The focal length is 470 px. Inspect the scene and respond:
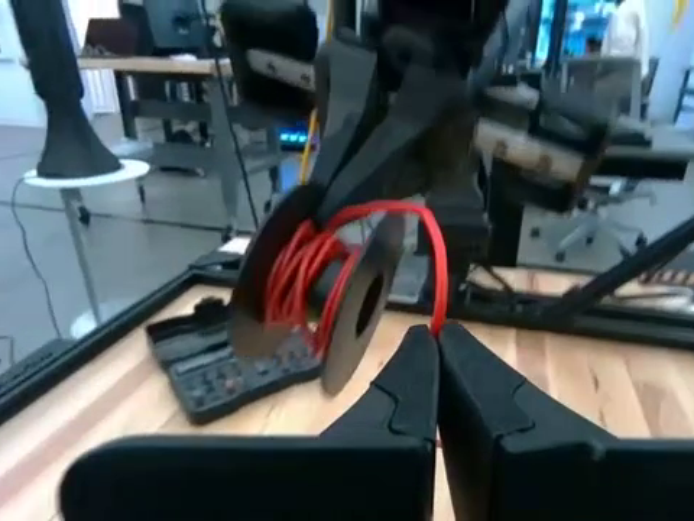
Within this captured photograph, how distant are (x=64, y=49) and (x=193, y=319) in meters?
1.541

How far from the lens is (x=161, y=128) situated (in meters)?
3.725

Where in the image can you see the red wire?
(437,310)

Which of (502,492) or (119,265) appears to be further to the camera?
(119,265)

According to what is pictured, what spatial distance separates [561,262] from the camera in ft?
8.320

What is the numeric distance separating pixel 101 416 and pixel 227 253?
34.3 centimetres

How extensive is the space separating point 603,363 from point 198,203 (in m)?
3.425

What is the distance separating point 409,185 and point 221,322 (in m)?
0.449

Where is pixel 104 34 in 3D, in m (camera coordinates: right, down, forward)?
(-1.463, -1.379, 2.999)

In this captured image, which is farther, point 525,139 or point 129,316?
point 129,316

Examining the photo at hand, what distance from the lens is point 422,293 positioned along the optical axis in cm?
63.2

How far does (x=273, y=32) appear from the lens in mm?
226

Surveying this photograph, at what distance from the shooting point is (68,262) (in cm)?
270.6

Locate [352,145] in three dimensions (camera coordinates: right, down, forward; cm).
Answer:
(0.3, -4.7, 19.3)

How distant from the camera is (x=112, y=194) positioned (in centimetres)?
380.4

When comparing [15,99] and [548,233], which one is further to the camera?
[15,99]

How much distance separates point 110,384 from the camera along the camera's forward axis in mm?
509

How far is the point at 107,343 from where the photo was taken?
1.871ft
